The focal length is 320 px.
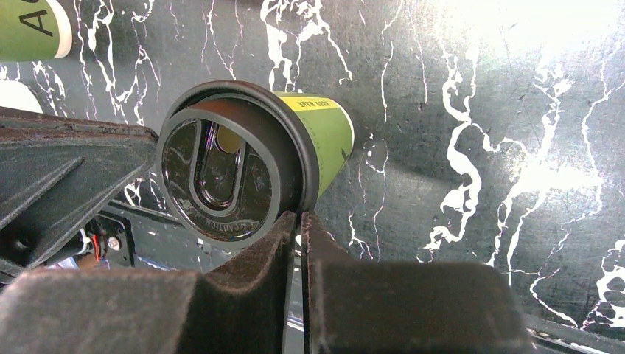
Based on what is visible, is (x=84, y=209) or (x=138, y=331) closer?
(x=138, y=331)

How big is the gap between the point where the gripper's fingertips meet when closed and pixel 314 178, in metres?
0.020

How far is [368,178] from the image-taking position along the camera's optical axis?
0.250 meters

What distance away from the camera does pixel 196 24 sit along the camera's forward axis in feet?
0.897

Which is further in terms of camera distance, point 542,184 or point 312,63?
point 312,63

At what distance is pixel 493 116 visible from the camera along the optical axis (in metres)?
0.203

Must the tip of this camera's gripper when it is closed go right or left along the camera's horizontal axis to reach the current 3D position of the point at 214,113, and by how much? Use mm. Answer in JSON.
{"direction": "left", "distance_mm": 34}

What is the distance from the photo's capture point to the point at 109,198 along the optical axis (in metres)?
0.160

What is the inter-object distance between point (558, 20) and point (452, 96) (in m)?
0.066

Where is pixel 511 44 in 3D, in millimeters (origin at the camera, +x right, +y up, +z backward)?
(118, 81, -188)

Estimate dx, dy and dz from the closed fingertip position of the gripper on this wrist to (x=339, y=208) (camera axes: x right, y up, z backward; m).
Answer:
(0.030, -0.006, -0.120)

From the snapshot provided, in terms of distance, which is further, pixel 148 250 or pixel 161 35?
pixel 148 250

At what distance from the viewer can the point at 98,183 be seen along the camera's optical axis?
0.152m

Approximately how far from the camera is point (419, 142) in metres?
0.227

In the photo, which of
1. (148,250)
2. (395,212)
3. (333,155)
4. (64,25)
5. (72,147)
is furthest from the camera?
(148,250)

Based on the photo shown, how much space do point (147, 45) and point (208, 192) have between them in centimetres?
22.3

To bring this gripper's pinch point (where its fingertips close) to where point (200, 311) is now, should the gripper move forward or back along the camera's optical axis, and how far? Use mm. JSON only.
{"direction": "back", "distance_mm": 109}

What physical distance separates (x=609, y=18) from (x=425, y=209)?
0.148 meters

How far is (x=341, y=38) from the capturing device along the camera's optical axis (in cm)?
22.7

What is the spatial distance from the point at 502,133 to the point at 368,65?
0.326ft

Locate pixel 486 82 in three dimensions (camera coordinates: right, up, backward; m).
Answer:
(0.109, 0.061, -0.199)

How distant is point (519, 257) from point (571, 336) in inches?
2.66

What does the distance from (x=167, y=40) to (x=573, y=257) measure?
36.2 cm

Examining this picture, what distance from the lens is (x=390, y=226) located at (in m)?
0.255

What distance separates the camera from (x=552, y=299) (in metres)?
0.221

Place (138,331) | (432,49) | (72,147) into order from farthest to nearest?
(432,49) > (72,147) > (138,331)

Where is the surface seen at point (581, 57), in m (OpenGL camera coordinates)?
(0.150, 0.069, -0.177)
